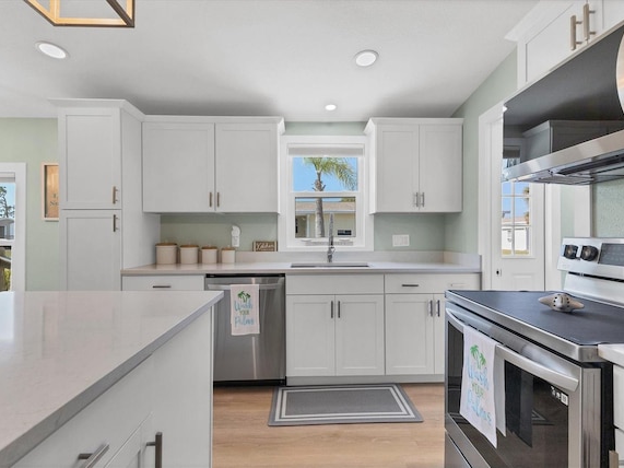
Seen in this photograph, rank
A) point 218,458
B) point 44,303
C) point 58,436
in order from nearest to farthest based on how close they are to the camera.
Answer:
point 58,436, point 44,303, point 218,458

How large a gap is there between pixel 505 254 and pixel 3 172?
440cm

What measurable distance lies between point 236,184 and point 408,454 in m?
2.29

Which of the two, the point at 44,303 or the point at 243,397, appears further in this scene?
the point at 243,397

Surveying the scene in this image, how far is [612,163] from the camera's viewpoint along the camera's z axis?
123cm

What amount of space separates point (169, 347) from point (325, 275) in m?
1.78

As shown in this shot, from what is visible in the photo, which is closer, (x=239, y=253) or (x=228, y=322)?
(x=228, y=322)

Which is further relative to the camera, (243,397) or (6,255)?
(6,255)

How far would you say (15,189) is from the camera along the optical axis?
11.0 ft

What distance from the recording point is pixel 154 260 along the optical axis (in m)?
3.23

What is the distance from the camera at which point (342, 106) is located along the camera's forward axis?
3.11 meters

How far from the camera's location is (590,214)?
1588mm

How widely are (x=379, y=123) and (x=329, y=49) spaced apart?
838 mm

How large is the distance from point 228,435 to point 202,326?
1134 mm

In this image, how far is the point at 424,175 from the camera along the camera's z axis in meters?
3.05

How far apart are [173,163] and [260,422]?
213 cm

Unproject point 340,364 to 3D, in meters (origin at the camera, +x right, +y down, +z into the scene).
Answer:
(0.22, 1.00, 2.71)

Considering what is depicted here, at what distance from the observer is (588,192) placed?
1.60 meters

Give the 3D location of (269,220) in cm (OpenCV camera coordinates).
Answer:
(-41, -13, 340)

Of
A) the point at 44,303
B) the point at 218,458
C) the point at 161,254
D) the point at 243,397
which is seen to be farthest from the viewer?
the point at 161,254

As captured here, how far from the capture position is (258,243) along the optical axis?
339 centimetres

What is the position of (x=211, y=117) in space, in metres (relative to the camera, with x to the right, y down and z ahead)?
(-0.85, -0.99, 3.01)

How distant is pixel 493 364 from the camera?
1.21 metres
